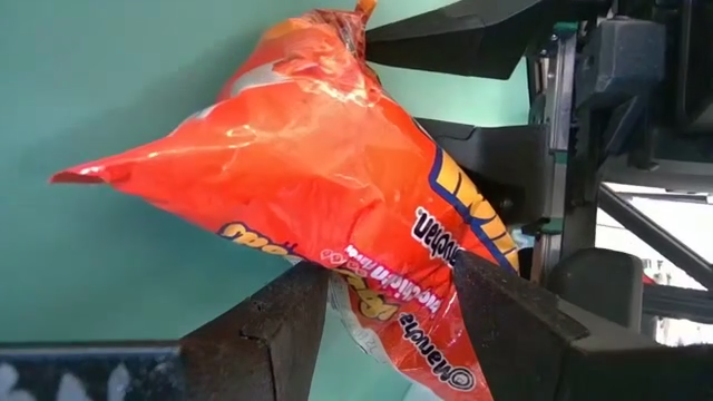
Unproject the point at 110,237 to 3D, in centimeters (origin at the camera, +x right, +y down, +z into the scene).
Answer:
(-5.7, 0.8, 8.2)

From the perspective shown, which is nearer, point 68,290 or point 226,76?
point 68,290

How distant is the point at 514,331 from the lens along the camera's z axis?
0.073 m

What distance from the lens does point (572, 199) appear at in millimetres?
113

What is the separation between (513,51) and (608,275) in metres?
0.091

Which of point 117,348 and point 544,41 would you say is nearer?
point 117,348

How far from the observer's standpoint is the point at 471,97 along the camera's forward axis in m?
0.267

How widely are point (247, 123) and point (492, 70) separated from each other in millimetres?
117

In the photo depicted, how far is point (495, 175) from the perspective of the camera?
0.122 meters

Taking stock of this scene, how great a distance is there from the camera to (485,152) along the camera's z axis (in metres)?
0.123

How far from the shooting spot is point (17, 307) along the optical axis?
6.9 centimetres

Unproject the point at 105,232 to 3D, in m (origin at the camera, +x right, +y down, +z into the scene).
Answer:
(-0.057, 0.006, 0.081)

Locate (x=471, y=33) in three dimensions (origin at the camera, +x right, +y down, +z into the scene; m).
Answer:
(0.042, -0.064, 0.134)

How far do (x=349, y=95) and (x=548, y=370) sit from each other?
0.229 feet

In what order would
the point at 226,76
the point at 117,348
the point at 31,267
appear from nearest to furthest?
the point at 117,348 → the point at 31,267 → the point at 226,76

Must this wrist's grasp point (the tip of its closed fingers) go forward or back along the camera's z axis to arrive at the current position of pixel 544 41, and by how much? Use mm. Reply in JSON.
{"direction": "forward", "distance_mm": 25}

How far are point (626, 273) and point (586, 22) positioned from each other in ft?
0.287

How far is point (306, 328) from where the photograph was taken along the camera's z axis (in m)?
0.080

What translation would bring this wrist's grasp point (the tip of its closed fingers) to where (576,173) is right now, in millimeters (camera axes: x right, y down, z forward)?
(60, -29, 6)

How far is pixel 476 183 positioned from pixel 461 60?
54 millimetres

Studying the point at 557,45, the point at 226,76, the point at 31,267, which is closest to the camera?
the point at 31,267

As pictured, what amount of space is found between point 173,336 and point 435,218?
0.077m

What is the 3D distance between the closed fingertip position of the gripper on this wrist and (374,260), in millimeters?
19

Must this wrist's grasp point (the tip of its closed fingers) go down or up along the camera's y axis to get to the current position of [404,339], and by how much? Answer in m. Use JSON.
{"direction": "down", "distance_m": 0.022}

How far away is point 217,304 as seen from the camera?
0.346 feet

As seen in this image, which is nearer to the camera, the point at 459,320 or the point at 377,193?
the point at 377,193

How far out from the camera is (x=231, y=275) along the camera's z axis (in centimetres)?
10.9
